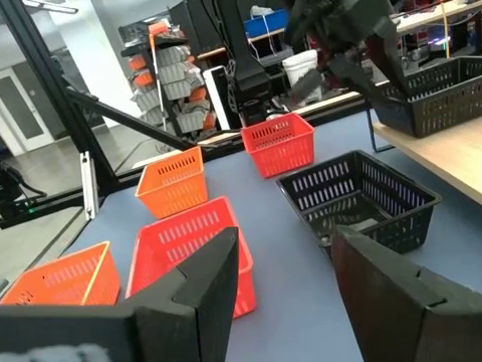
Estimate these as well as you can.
How much more forward travel do the fingers need to be level with the orange basket at pixel column 76, row 281? Measure in centimeters. -> about 23 cm
To get the tool pointing straight at the orange basket at pixel column 76, row 281, which way do I go and by how much? Measure in centimeters. -> left: 22 cm / down: 19 cm
Lateral offset direction of the black basket at pixel column 348, row 191 relative to the TCP: left or right? -> right
how much further does the gripper need to advance to be level with the black basket at pixel column 348, row 191
Measure in centimeters. -> about 29 cm
